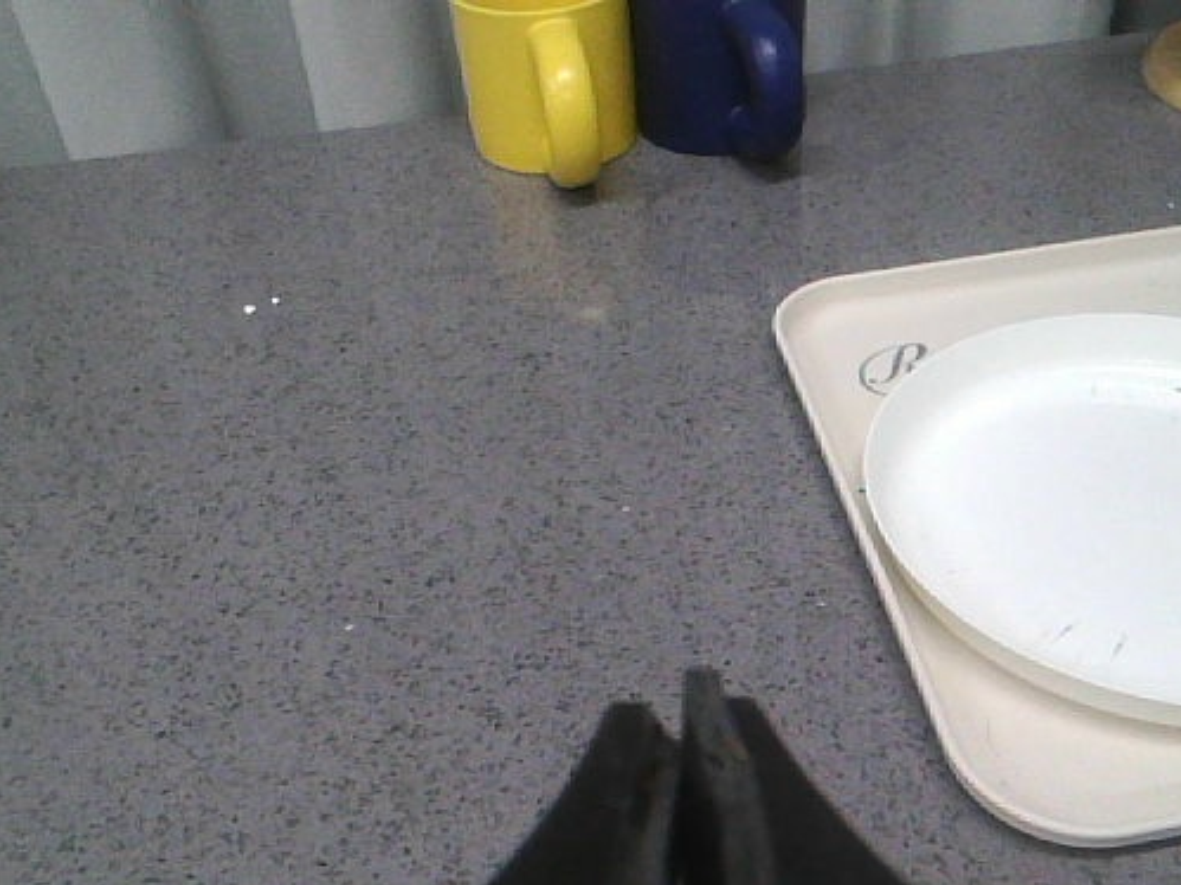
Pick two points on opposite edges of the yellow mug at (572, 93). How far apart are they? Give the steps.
Real span ~ 8.2 cm
Opposite edges: (467, 93), (633, 93)
Span in the image = 633 - 467 = 166 px
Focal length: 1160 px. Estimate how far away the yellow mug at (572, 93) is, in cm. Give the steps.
Depth = focal length * real span / span in the image = 1160 * 8.2 / 166 = 57.3 cm
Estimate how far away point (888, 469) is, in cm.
39.5
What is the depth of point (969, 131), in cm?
60.1
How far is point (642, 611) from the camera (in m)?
0.363
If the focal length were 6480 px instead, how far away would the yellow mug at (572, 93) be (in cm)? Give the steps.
Depth = focal length * real span / span in the image = 6480 * 8.2 / 166 = 320.1 cm
